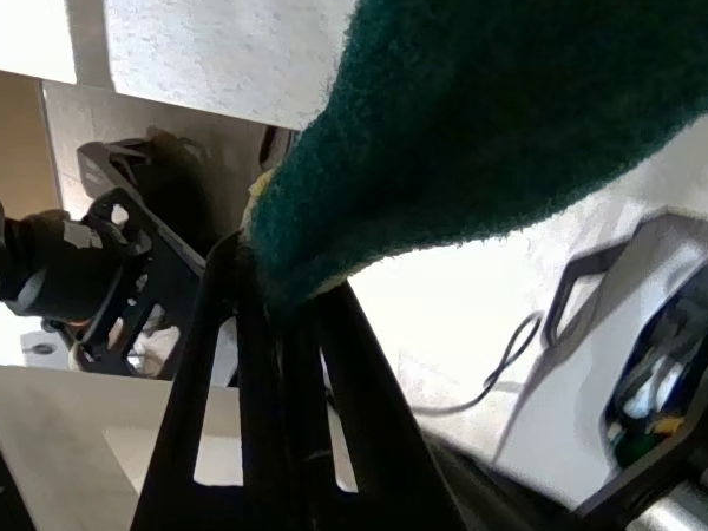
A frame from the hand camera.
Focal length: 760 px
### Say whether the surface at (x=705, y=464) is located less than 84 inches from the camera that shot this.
Yes

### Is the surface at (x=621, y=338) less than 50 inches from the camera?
Yes

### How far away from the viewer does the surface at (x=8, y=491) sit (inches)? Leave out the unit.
10.0

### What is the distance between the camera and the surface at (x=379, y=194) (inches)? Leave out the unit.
3.9

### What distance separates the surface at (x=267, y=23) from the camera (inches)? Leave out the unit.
14.9

